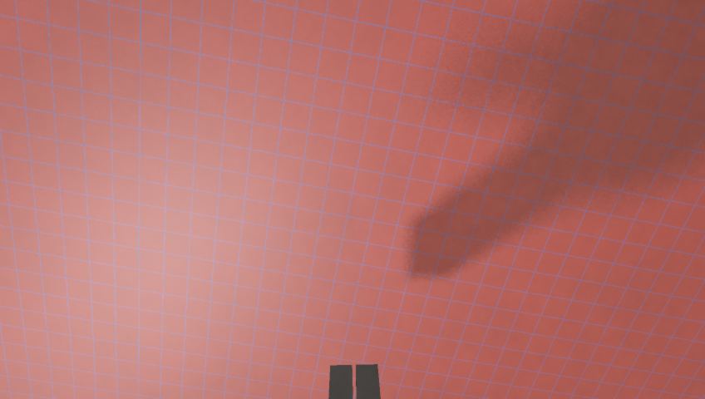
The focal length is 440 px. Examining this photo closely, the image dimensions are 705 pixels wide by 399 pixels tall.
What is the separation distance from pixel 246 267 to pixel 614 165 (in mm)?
130

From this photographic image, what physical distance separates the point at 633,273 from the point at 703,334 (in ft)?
0.14

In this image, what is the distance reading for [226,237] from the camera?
154 mm

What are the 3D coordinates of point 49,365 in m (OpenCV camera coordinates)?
(-0.123, 0.067, 0.177)

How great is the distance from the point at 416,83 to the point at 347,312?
3.44 inches

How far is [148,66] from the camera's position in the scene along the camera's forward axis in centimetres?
13.2

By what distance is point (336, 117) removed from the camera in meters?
0.14

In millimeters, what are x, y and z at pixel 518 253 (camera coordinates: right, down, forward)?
(59, 19, 156)

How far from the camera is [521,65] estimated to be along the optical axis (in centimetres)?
13.1

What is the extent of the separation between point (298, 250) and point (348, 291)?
0.03 metres

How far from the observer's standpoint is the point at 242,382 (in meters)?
0.18

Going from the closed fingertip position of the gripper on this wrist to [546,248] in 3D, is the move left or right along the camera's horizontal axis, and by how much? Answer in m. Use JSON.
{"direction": "right", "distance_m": 0.068}

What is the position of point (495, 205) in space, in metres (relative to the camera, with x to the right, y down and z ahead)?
(0.049, 0.002, 0.149)

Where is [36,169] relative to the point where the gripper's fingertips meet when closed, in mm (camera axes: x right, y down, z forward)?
(-106, -65, 22)

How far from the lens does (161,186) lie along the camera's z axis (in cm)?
14.7

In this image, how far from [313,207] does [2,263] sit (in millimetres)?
116

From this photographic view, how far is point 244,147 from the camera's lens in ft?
0.47

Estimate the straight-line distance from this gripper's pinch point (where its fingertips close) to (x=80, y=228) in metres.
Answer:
0.11

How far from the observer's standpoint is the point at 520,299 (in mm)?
163

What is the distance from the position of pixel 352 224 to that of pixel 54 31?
0.11 metres

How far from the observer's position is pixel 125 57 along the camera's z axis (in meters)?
0.13
